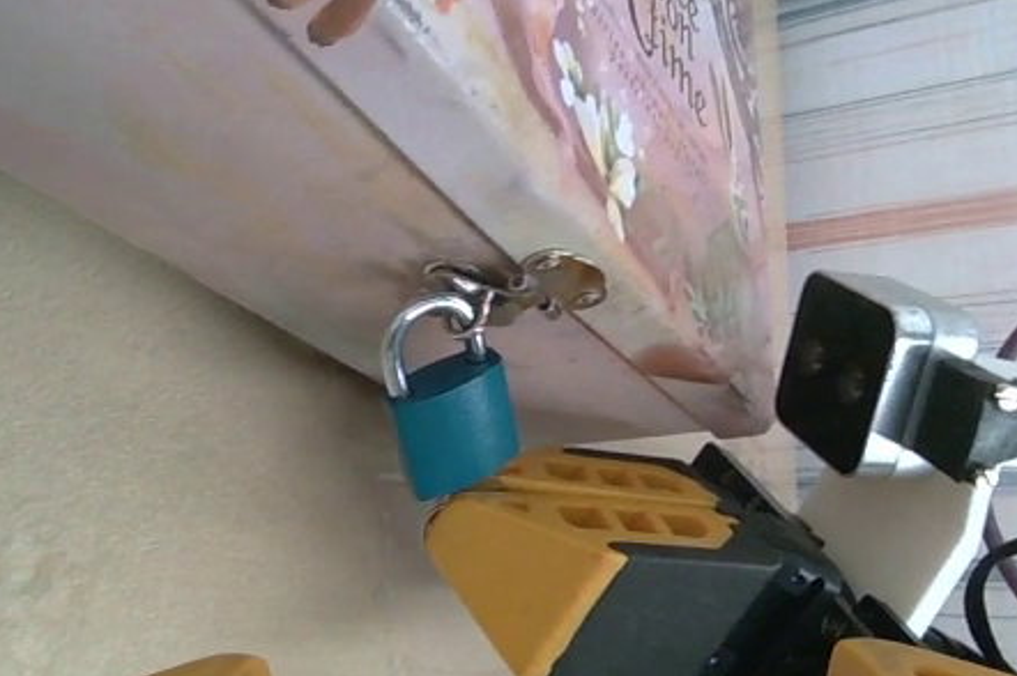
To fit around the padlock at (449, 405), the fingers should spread 23 millimetres.
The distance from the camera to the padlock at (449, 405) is 172 millimetres.
